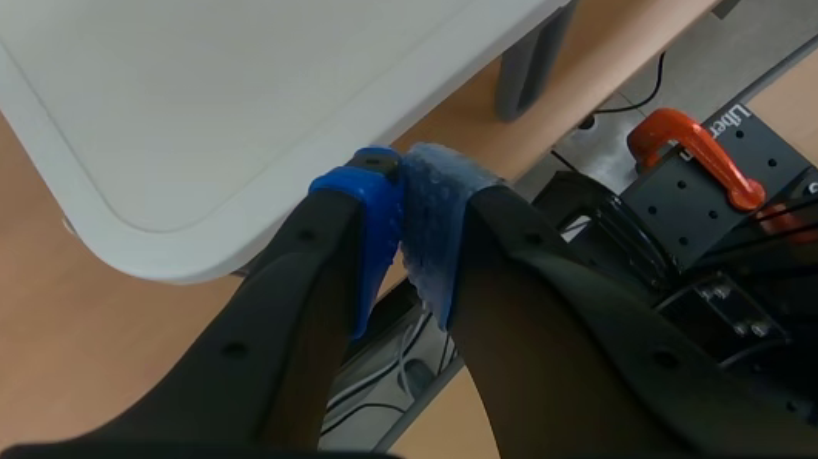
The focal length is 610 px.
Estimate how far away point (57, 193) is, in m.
0.31
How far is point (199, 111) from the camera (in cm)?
31.2
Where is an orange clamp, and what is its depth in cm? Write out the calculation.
Pixel: (689, 148)
Opposite edges: (635, 128), (760, 183)
Span in pixels = √((760 - 635)² + (183 - 128)²) = 137 px
Physical span ≈ 10.0 cm
Depth = focal length × physical span / span in pixels = 610 × 10.0 / 137 = 44.5 cm
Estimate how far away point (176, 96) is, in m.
0.32
